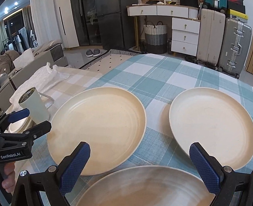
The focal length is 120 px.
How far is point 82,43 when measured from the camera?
2.671 m

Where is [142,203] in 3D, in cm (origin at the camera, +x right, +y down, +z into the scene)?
(1.9, 14.8, 13.2)

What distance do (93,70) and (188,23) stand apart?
1.485 m

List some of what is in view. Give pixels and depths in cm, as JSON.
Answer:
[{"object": "teal checked tablecloth", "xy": [159, 75], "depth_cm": 38.7}]

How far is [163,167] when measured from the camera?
0.153 meters

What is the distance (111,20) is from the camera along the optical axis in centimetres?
174.8

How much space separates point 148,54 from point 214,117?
41.7 centimetres

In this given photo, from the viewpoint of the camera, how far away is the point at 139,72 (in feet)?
1.368

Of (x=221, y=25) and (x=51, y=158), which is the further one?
(x=221, y=25)

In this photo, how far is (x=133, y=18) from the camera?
1.780 meters

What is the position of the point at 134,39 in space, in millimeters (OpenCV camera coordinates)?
(118, -1199, 2057)

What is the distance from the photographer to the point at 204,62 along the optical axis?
1.421 m

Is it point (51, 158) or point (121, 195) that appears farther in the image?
point (51, 158)

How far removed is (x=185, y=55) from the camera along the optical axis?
167.0cm

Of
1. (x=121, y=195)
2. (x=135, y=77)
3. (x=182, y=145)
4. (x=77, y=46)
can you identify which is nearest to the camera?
(x=121, y=195)

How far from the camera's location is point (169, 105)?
11.38 inches

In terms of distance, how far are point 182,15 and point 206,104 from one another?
1.583 m

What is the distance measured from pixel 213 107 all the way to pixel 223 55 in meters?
1.568
